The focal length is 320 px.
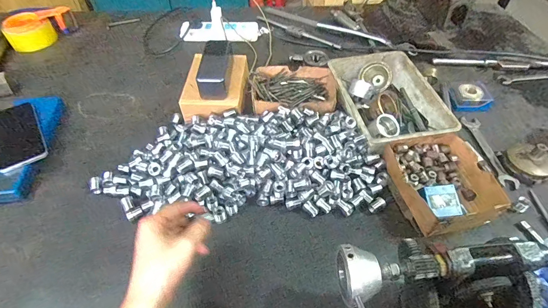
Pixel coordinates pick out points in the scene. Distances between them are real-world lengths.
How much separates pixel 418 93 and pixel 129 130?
59.6 cm

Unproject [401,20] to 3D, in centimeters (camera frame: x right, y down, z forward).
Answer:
(36.3, -38.1, 90.0)

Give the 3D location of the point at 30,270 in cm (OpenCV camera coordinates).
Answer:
(-36.1, 17.3, 46.8)

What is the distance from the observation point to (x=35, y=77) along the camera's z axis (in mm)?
758

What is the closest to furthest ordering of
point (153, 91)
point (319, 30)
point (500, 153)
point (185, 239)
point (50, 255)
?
point (185, 239) < point (50, 255) < point (500, 153) < point (153, 91) < point (319, 30)

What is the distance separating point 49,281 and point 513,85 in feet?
3.277

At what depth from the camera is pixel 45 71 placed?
2.539 ft

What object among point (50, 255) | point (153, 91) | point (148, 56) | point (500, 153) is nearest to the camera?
point (50, 255)

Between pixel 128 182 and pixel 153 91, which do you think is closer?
pixel 128 182

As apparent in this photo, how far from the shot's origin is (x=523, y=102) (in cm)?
71.0

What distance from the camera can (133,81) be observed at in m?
0.744

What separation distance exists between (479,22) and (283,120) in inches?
28.59

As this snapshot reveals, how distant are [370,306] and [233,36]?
0.708 metres

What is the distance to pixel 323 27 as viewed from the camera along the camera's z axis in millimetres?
888

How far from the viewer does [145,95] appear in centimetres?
71.2

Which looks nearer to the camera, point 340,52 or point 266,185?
point 266,185

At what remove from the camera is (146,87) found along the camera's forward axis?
0.727m

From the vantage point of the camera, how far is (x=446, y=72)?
0.772 meters

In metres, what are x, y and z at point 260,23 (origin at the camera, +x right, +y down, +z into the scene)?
(-0.038, -0.369, 0.891)

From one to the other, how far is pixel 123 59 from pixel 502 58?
943 mm

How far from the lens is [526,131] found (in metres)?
0.646

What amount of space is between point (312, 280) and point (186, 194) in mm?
231

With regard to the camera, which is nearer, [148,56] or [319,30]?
[148,56]
